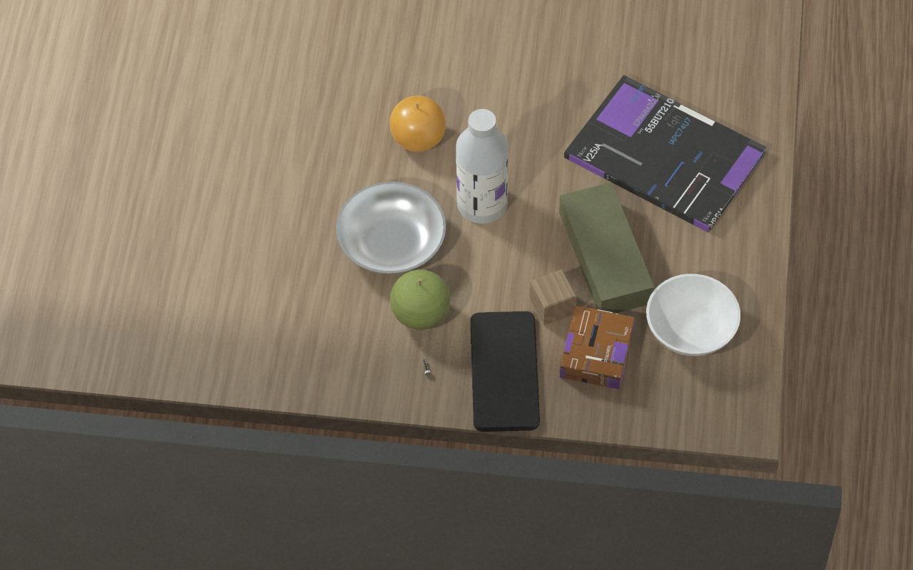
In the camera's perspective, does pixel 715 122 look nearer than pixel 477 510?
No

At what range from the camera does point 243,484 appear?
82.60 inches

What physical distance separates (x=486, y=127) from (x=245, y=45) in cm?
40.6

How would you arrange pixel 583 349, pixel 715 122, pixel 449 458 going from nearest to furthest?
pixel 449 458, pixel 583 349, pixel 715 122

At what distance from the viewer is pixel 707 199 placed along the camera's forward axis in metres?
2.841

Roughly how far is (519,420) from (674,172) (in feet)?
1.216

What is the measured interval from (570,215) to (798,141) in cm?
93.6

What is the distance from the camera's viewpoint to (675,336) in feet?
9.031

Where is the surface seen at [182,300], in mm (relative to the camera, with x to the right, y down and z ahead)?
(-305, 17, 2789)

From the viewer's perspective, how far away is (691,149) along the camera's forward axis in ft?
9.441

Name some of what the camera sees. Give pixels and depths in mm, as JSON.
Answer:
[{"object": "cube", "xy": [553, 297], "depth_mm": 2740}, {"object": "book", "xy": [665, 153], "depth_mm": 2875}]

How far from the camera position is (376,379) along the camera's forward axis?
273.2 cm

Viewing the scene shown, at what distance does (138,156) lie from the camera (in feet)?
9.497

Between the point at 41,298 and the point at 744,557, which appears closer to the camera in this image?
the point at 744,557

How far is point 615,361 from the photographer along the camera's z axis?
106.74 inches

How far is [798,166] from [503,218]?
906mm

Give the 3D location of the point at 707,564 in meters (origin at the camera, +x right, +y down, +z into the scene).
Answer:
(0.213, 0.238, 2.124)

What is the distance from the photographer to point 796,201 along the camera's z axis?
359.4 cm
